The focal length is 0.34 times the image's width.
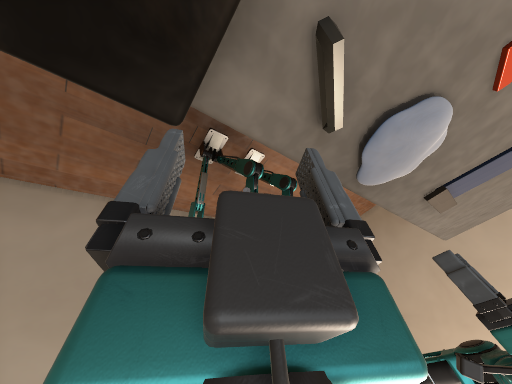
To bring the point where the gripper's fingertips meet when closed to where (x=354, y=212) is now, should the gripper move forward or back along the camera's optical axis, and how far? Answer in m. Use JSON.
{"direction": "back", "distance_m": 0.048}

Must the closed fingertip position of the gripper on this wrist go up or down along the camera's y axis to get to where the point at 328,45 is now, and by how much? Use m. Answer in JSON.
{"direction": "up", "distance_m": 0.122}

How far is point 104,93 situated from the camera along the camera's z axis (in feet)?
0.576

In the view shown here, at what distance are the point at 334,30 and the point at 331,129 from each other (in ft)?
0.368

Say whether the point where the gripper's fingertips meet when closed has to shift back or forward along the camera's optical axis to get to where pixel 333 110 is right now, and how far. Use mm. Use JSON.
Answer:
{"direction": "forward", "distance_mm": 92}

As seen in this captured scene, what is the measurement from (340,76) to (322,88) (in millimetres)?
30

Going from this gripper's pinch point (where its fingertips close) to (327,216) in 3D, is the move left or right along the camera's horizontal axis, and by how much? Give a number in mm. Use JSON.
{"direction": "right", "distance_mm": 51}

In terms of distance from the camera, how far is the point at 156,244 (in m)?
0.063

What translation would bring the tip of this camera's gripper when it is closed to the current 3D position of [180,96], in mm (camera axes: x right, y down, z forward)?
(-68, -66, 38)

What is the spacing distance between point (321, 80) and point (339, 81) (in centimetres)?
2.6

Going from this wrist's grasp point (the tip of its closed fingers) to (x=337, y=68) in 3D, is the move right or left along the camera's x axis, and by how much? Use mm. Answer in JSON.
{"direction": "right", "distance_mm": 99}

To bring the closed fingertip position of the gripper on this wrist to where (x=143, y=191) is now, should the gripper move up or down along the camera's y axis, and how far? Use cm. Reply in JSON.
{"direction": "down", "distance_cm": 3.1}

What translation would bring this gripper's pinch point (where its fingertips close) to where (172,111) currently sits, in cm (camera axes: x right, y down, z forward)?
(-8.0, -5.5, 4.6)

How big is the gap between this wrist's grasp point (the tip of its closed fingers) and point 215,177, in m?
1.152

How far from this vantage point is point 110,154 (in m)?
0.974

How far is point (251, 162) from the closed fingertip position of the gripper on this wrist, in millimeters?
575

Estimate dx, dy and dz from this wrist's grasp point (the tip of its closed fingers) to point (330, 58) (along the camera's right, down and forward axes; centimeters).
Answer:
(8.9, -11.3, 4.9)

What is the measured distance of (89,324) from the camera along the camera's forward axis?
4.5cm

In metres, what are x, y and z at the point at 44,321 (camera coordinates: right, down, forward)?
(-0.787, 0.482, 0.704)

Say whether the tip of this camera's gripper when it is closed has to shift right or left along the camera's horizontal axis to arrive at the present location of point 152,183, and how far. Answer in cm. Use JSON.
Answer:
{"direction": "left", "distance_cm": 4.3}
